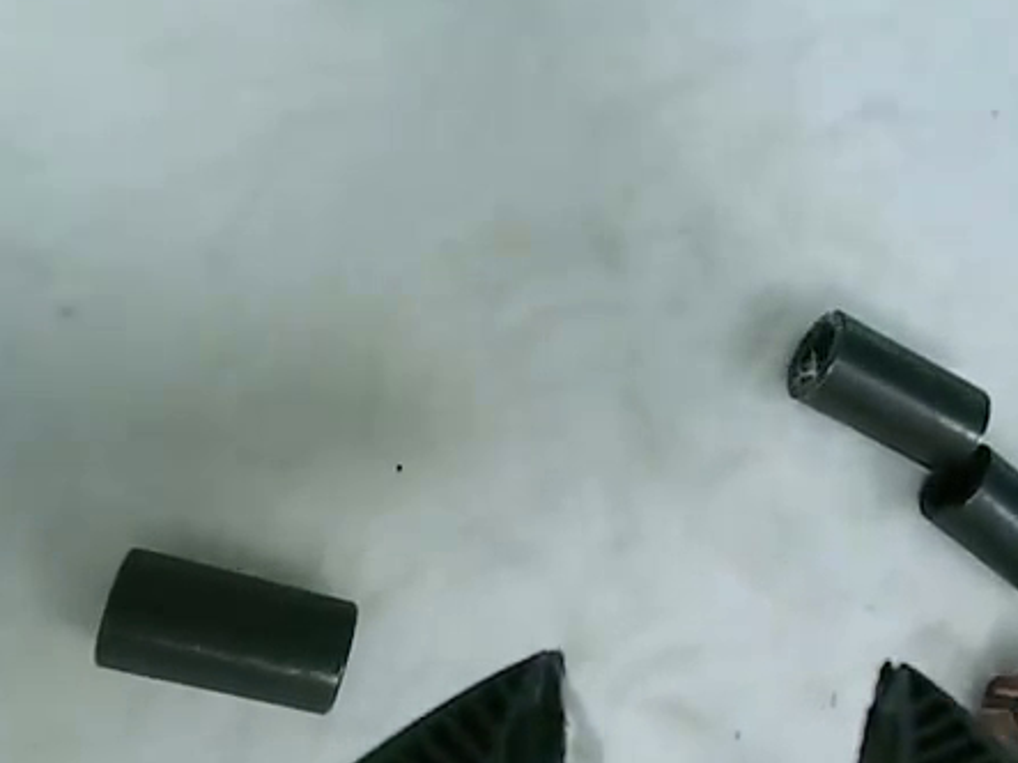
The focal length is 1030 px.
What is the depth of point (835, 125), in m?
0.20
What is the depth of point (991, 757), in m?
0.11
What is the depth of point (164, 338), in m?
0.16
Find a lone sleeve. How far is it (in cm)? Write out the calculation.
Location: (224, 630)
Edges: (105, 603), (346, 663)
Size in pixels = sqrt((346 - 105)**2 + (663 - 603)**2) = 248 px
Real size ~ 3.3 cm
Depth = focal length * real size / size in pixels = 1030 * 3.3 / 248 = 13.7 cm
